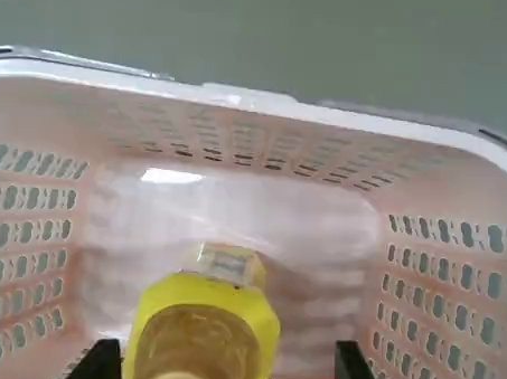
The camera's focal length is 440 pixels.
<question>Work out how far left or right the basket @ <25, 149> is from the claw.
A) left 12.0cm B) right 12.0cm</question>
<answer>A</answer>
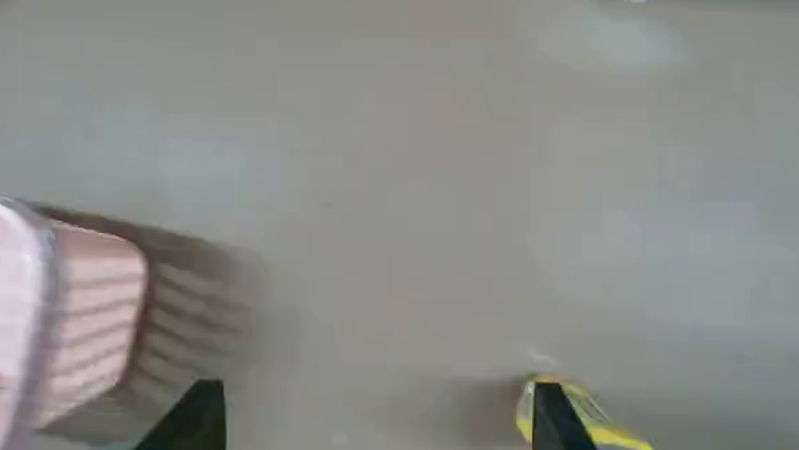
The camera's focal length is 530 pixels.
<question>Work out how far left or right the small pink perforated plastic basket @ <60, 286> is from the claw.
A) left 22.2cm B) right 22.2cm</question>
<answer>A</answer>
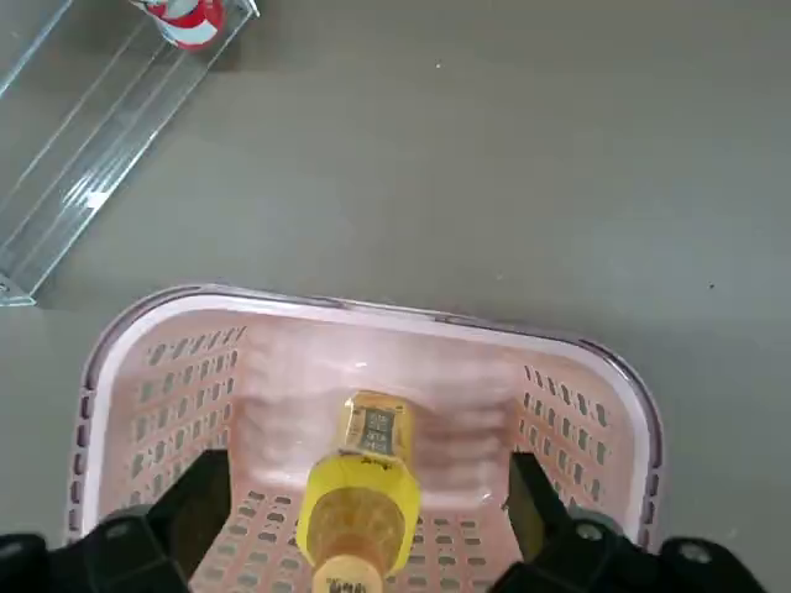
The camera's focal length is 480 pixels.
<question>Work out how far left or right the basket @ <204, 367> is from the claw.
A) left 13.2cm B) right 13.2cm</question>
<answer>A</answer>
